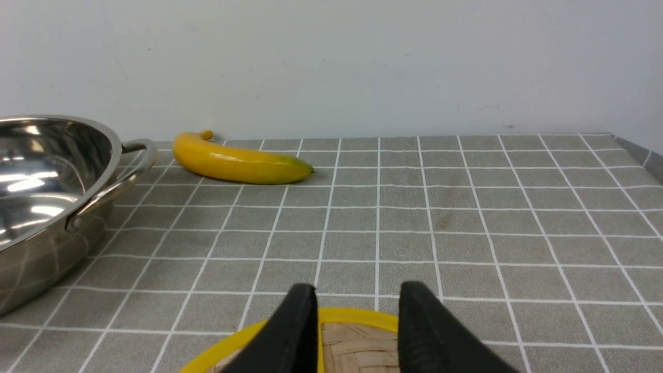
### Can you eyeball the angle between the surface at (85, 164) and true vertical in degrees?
Approx. 22°

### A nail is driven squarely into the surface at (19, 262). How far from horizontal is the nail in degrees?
Approx. 22°

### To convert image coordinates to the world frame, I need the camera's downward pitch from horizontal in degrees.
Approx. 31°

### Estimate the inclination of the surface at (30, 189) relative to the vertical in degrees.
Approx. 44°

